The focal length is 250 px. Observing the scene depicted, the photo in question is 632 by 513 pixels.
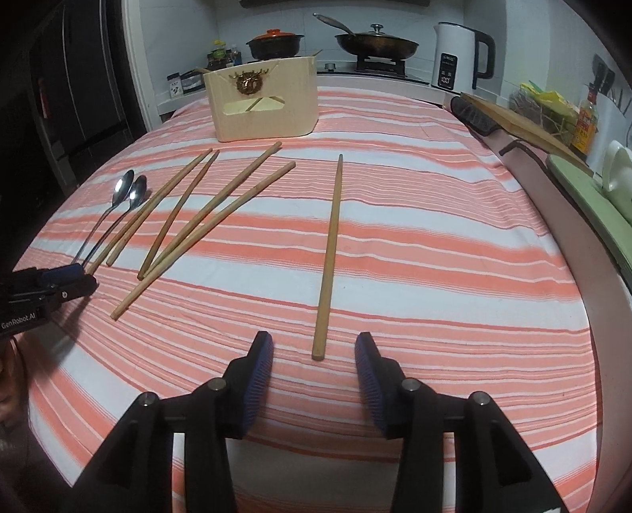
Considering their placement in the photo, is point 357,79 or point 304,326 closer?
point 304,326

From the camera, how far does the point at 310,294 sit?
148 mm

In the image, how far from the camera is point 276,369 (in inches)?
4.56

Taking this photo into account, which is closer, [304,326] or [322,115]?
[304,326]

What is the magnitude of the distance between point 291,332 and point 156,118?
105.7 cm

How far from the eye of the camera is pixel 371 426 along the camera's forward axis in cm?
9.3

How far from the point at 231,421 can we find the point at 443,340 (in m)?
0.12

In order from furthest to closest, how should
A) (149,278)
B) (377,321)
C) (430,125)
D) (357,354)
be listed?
1. (430,125)
2. (149,278)
3. (377,321)
4. (357,354)

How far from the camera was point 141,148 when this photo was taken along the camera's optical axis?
1.347ft

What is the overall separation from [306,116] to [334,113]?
0.13m

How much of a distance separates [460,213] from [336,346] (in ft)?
0.55

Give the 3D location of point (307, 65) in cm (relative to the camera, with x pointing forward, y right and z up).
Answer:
(26.6, -1.1, 26.8)

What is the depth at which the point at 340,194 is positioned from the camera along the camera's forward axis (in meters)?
0.22

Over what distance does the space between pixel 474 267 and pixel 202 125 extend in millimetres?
565

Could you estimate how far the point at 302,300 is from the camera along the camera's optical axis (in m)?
0.15

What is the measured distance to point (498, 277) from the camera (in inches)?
5.76

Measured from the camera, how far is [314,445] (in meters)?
0.09

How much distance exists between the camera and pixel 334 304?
143mm

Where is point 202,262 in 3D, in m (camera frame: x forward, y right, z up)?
(0.170, -0.085, -0.004)

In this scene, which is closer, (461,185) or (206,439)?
(206,439)

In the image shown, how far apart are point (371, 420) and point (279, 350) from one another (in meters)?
0.06

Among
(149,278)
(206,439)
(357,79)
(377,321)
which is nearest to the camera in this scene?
(206,439)

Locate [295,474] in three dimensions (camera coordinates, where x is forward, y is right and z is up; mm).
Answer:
(77, -9, -97)
